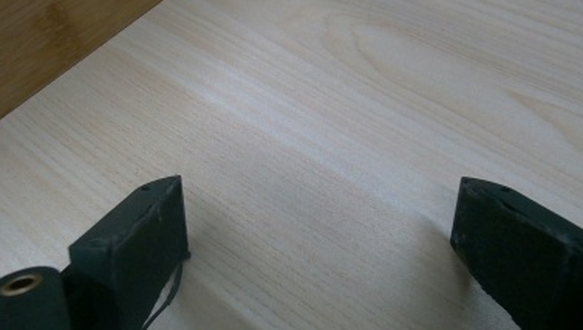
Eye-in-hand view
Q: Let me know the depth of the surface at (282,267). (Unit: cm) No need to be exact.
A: 12cm.
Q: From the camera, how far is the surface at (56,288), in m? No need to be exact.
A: 0.05m.
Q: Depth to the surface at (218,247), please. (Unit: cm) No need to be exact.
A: 12cm.
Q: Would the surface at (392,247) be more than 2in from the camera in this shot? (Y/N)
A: Y.
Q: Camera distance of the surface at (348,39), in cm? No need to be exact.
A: 17cm.
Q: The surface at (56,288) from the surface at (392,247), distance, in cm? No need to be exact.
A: 10cm.
